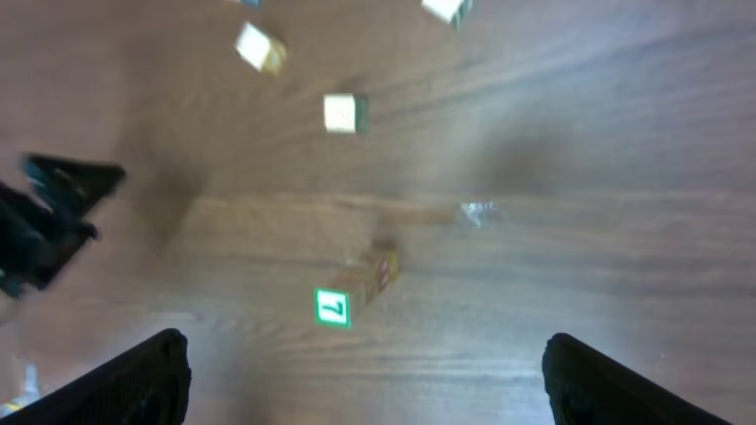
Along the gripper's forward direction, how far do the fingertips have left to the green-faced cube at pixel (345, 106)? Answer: 292 mm.
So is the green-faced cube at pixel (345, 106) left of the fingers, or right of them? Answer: Left.
